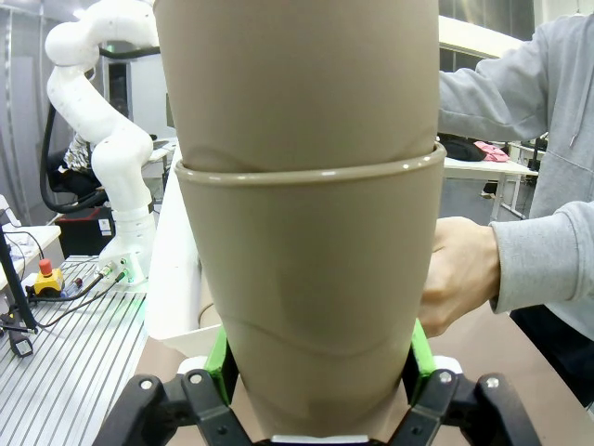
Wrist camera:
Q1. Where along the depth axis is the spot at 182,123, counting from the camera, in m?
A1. 0.066 metres

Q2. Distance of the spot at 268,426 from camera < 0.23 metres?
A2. yes

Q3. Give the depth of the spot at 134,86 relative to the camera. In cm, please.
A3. 454.6 centimetres

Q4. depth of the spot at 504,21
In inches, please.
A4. 181.3 inches

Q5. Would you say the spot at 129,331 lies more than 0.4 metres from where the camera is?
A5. yes

